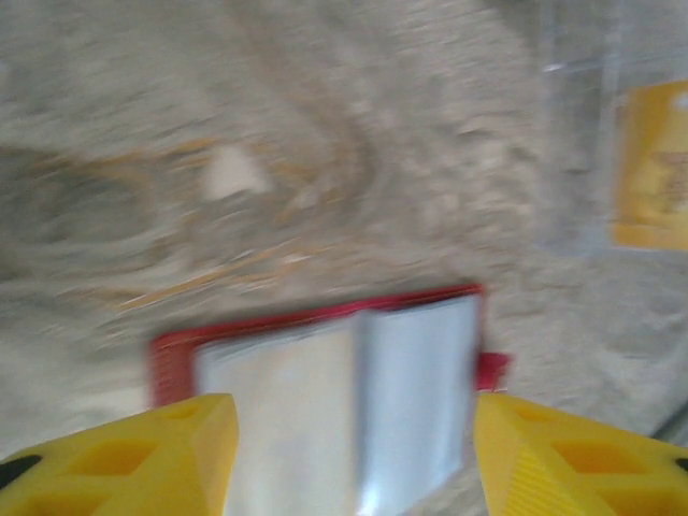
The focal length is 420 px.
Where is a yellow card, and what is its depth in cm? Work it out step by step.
Pixel: (650, 204)
Opposite edges: (649, 86), (649, 247)
Size in the image = 247 - 86 = 161 px
Physical size ≈ 8.7 cm
Distance from the camera = focal length * physical size / size in the image = 420 * 8.7 / 161 = 22.7 cm
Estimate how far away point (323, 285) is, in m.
0.168
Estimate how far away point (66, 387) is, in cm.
12.3
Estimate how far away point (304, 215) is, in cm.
15.8
